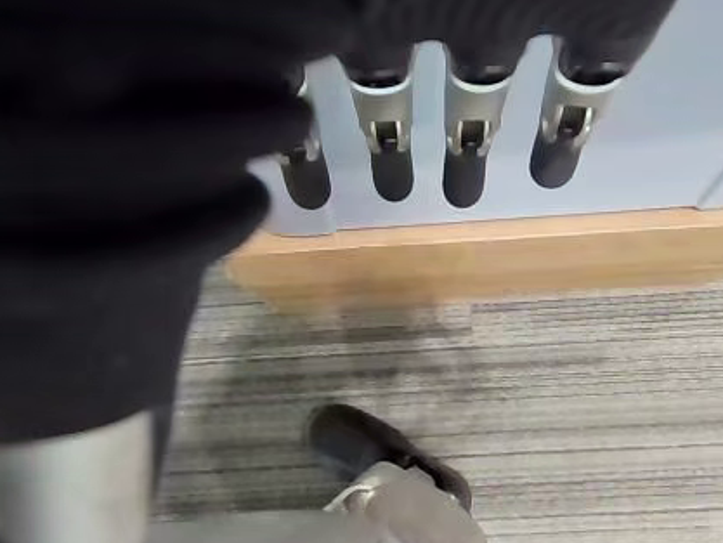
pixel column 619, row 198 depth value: 411 millimeters
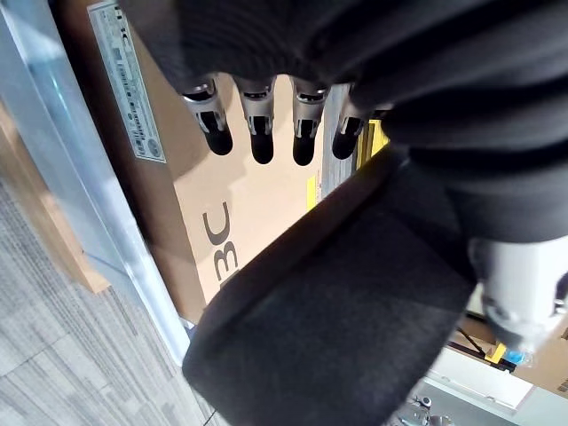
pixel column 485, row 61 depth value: 44 millimeters
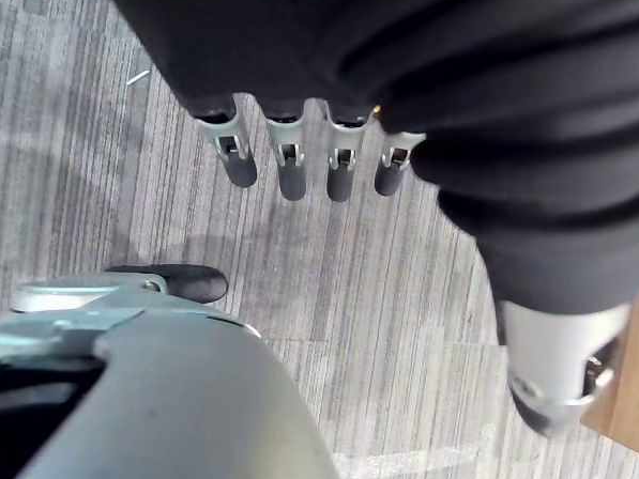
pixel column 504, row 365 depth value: 910 millimeters
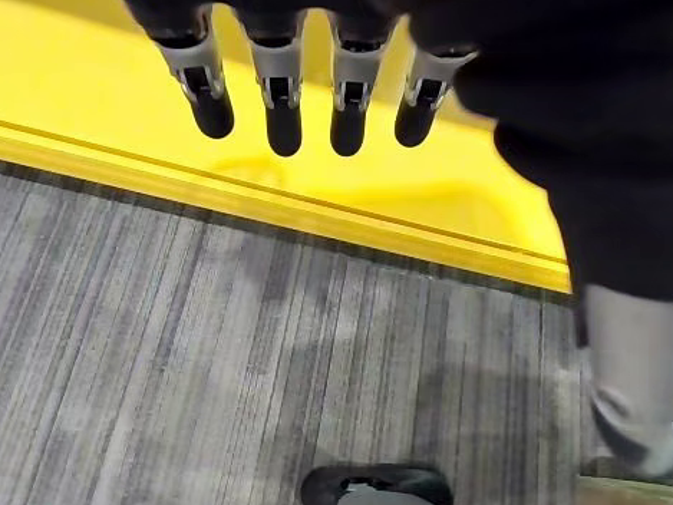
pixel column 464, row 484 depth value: 578 millimeters
